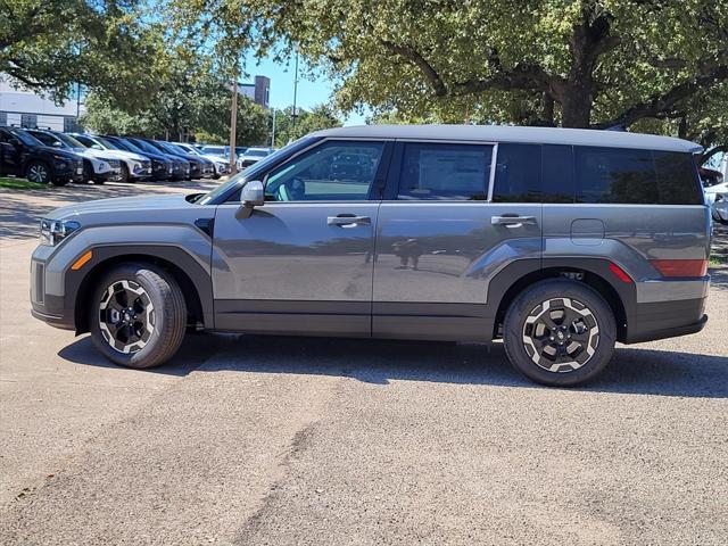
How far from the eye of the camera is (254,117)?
79.5m

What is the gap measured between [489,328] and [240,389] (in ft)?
6.13

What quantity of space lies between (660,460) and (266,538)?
2375 mm

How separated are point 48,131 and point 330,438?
81.6 ft

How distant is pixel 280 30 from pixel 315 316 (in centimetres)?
1241

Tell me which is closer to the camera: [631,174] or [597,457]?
[597,457]

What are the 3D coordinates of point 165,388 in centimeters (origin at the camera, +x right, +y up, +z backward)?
(-139, -81, -560)

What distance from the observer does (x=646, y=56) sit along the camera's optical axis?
53.7ft

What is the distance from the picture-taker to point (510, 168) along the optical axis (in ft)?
19.4

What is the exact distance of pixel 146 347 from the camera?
596 centimetres

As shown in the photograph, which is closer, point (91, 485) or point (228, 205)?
point (91, 485)

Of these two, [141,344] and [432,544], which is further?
[141,344]

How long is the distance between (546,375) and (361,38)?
10.0 m

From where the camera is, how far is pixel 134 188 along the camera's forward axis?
88.0 feet

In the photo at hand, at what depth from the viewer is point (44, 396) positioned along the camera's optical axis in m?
5.37

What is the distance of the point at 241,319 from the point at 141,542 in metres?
2.68

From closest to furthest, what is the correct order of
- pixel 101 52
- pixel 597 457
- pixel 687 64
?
pixel 597 457 < pixel 687 64 < pixel 101 52

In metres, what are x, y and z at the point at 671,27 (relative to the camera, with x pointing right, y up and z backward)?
(4.80, 3.82, -12.45)

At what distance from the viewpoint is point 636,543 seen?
3.57 metres

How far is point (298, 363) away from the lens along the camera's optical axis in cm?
635

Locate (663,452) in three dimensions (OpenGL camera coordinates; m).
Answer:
(1.76, -1.05, -4.68)

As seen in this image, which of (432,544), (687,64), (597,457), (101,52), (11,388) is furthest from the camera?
(101,52)

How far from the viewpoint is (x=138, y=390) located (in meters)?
5.55
